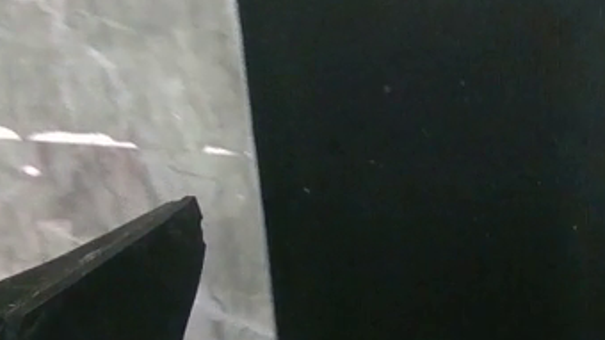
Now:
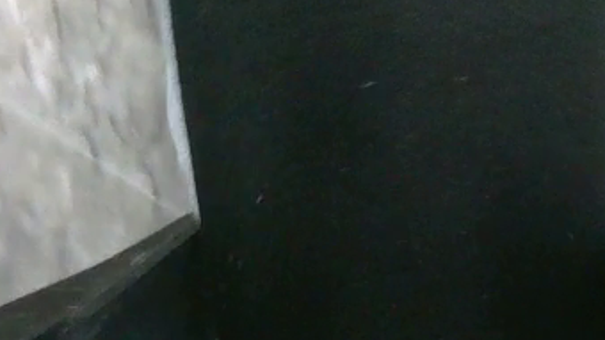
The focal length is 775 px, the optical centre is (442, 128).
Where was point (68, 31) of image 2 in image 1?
out of view
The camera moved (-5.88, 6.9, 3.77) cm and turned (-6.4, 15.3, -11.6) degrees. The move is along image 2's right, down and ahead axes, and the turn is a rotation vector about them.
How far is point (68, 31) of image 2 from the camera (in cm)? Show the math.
Match in image 1: out of view, so can't triangulate
Estimated depth ≈ 14.6 cm
